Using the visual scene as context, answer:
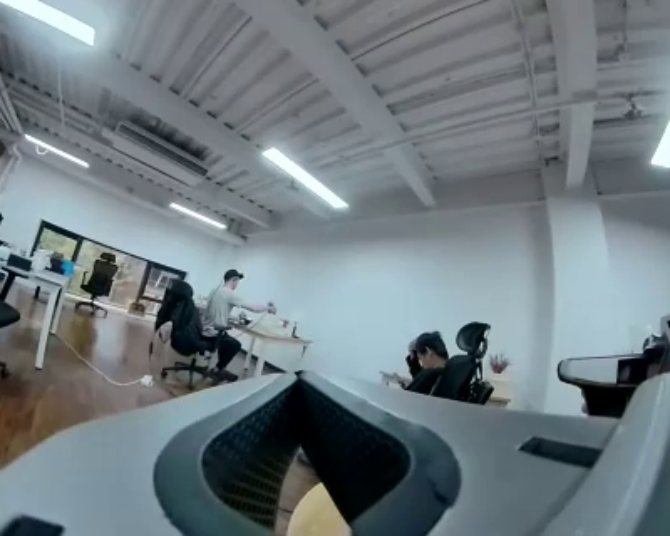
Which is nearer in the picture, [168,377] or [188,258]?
[168,377]

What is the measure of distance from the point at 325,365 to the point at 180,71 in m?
3.918

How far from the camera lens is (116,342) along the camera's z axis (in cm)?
259.6

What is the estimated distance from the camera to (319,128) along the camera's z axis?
2394 mm

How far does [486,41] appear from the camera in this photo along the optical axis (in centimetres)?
120.6

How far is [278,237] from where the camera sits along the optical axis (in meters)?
4.817

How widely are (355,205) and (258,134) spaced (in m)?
1.767

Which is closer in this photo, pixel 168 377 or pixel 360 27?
pixel 360 27

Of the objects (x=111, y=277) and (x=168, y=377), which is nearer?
(x=168, y=377)

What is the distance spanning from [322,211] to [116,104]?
10.828 feet

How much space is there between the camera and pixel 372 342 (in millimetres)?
3163

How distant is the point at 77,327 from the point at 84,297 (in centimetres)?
198.1

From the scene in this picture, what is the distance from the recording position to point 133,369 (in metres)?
2.093

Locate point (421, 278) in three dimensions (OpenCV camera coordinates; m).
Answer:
(1.020, 0.138, 2.982)

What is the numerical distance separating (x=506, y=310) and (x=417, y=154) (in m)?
1.839

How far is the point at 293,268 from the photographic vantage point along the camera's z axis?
14.252 ft

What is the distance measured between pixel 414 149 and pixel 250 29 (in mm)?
1910

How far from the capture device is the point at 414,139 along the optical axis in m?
1.896

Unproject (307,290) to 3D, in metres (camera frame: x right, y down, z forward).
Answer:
(-0.435, 0.365, 4.027)

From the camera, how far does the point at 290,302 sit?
4193mm

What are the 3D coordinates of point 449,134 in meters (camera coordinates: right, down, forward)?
(1.139, -1.250, 2.175)

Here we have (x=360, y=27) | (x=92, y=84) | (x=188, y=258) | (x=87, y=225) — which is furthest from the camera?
(x=188, y=258)

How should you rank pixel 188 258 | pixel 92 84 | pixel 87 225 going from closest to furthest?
1. pixel 92 84
2. pixel 87 225
3. pixel 188 258
